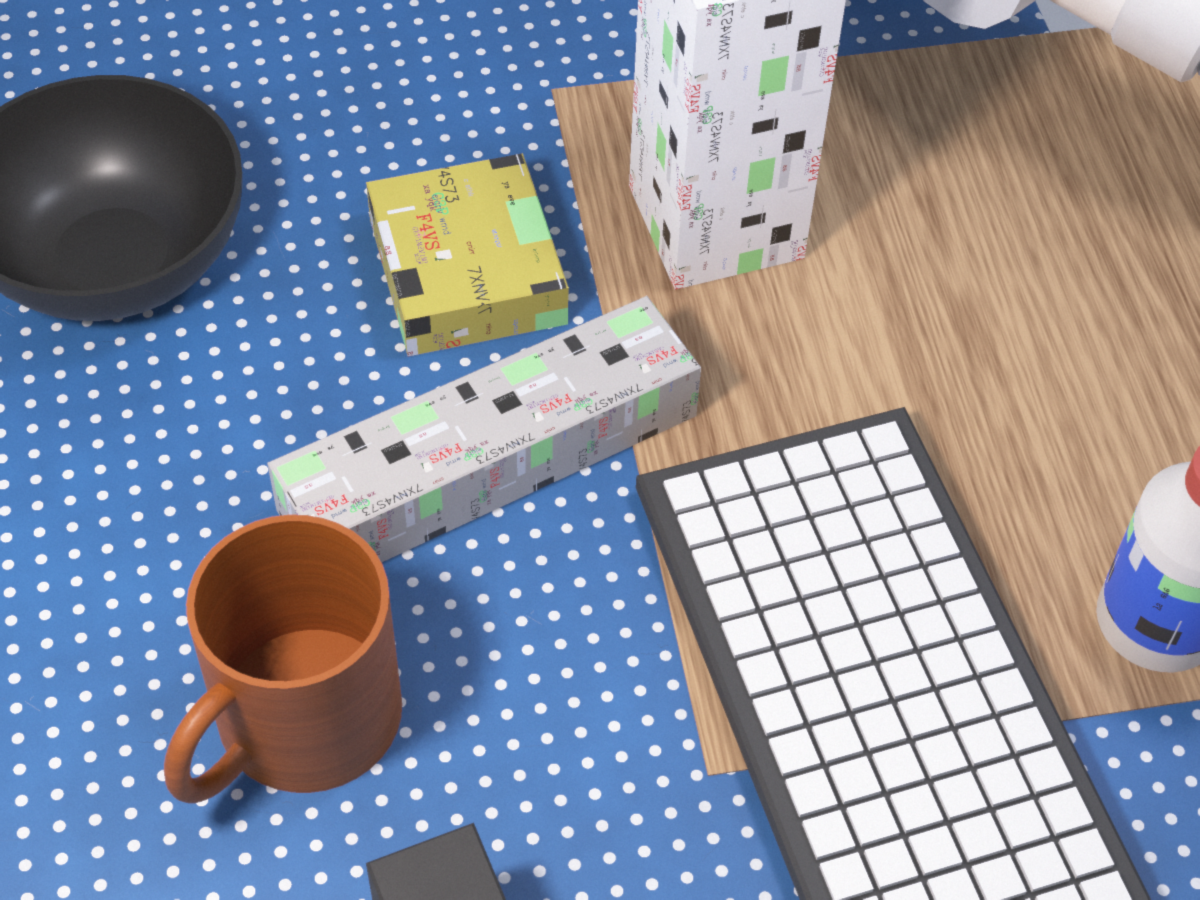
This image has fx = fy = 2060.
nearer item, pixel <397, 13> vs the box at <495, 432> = The box at <495, 432>.
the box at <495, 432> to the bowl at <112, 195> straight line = 10 in.
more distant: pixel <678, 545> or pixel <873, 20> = Pixel <873, 20>.
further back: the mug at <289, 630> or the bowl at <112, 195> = The bowl.
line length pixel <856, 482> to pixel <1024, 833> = 7 in.
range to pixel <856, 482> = 36 in.
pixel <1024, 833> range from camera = 32 in.
